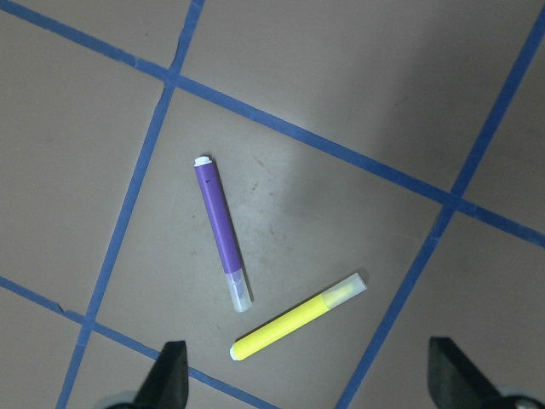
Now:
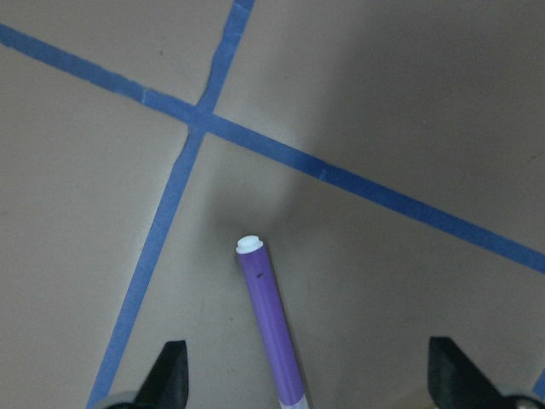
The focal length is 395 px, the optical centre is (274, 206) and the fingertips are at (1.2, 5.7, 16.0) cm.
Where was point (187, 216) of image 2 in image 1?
[164, 143]
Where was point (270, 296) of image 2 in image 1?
[215, 196]
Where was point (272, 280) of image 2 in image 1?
[217, 184]
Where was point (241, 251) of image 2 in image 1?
[196, 165]
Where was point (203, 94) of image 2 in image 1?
[173, 61]
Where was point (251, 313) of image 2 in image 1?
[206, 210]
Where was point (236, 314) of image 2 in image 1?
[196, 211]
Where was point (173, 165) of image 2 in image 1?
[154, 109]
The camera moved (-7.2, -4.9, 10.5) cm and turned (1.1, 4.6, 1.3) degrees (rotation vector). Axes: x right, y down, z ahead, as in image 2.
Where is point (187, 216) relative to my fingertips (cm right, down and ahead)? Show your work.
In image 1: (164, 143)
Lens distortion: small
With the camera's turn undone = (164, 143) rotated by (-1.1, -4.6, -1.3) degrees = (128, 152)
Parallax in y = 152 - 216 = -64 px
Pixels from centre = 152 - 206 = -54 px
Depth = (focal length · move down - pixels from centre · move ahead) / parallax = (395 · (-4.9) - (-54) · 10.5) / (-64) = (-1935.5 - (-567)) / (-64) = -1368.5 / (-64) = 21.4 cm
Right of the camera = (x - centre x) · depth / focal length = (187 - 274) · 21.4 / 395 = -4.7 cm
Down from the camera = (y - centre y) · depth / focal length = (216 - 206) · 21.4 / 395 = 0.5 cm
Offset = (right, down, depth) - fingertips = (-4.7, 0.5, 21.4) - (1.2, 5.7, 16.0) = (-5.9, -5.2, 5.4) cm
Between the fingers? no
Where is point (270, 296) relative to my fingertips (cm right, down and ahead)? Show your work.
In image 1: (215, 196)
Lens distortion: small
With the camera's turn undone = (215, 196) rotated by (-1.1, -4.6, -1.3) degrees = (182, 205)
Parallax in y = 205 - 296 = -91 px
Pixels from centre = 205 - 206 = -1 px
Depth = (focal length · move down - pixels from centre · move ahead) / parallax = (395 · (-4.9) - (-1) · 10.5) / (-91) = (-1935.5 - (-10.5)) / (-91) = -1925 / (-91) = 21.2 cm
Right of the camera = (x - centre x) · depth / focal length = (270 - 274) · 21.2 / 395 = -0.2 cm
Down from the camera = (y - centre y) · depth / focal length = (296 - 206) · 21.2 / 395 = 4.8 cm
Offset = (right, down, depth) - fingertips = (-0.2, 4.8, 21.2) - (1.2, 5.7, 16.0) = (-1.4, -0.9, 5.2) cm
Between the fingers? no
